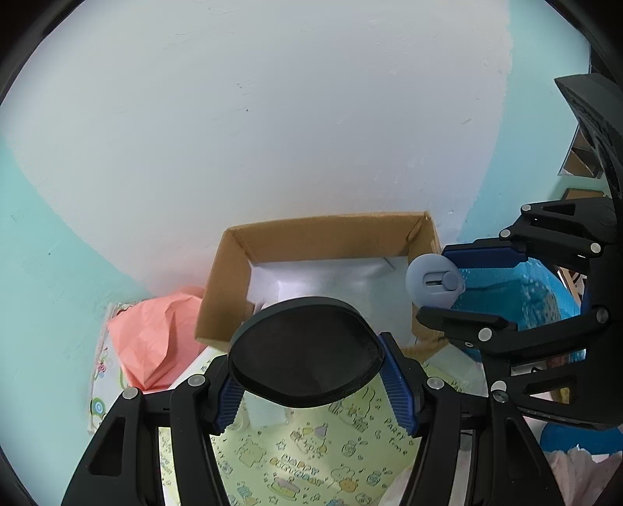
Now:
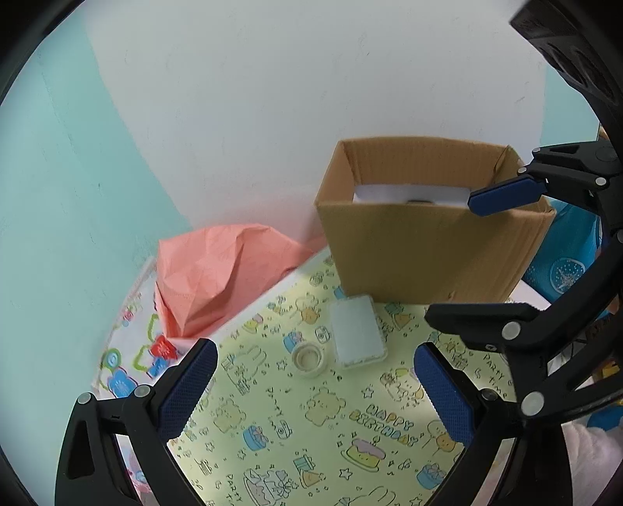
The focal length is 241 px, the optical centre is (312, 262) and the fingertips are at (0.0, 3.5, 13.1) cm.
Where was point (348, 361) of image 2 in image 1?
[258, 425]
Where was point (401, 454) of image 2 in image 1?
[311, 490]
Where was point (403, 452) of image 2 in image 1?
[313, 489]
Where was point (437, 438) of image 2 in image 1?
[340, 481]
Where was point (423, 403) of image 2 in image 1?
[326, 455]
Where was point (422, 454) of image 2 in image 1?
[328, 492]
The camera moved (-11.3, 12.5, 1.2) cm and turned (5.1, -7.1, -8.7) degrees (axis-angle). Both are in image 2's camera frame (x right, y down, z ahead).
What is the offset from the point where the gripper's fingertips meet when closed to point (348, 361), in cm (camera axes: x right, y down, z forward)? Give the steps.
In image 1: (258, 425)
Lens distortion: too large to triangulate
Depth by eye ≈ 24.1 cm
Right of the camera ≈ 3.8 cm
Down from the camera ≈ 10.6 cm
Offset = (right, down, depth) − fingertips = (3.8, 10.6, 24.1) − (0.0, 3.5, 13.1) = (3.8, 7.1, 11.0) cm
Between the fingers? no
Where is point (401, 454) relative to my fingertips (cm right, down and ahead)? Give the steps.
In image 1: (311, 490)
Lens distortion: too large to triangulate
Depth by eye ≈ 17.3 cm
Right of the camera ≈ 9.0 cm
Down from the camera ≈ 19.7 cm
Offset = (right, down, depth) − fingertips = (9.0, 19.7, 17.3) − (0.0, 3.5, 13.1) = (9.0, 16.2, 4.2) cm
Between the fingers? no
